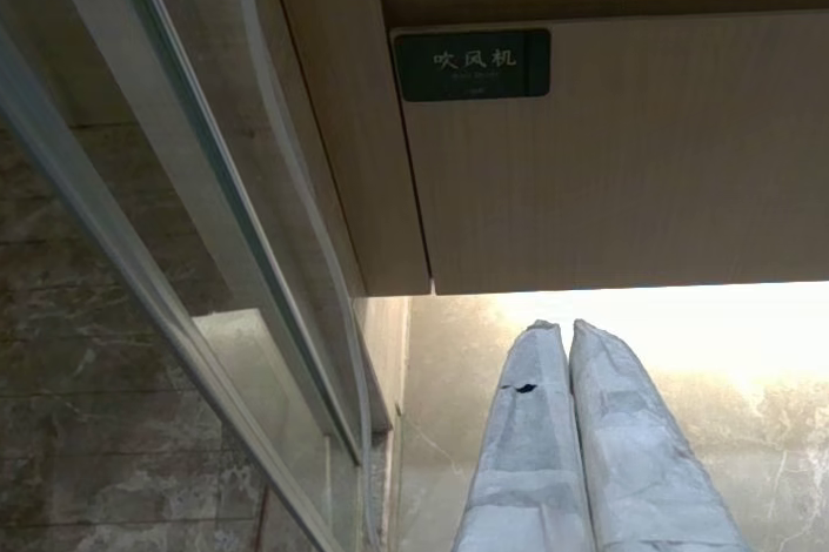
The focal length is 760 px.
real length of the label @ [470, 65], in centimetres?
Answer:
9.4cm.
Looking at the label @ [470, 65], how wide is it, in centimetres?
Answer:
4.3cm.
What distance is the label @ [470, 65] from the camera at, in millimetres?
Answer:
458mm.
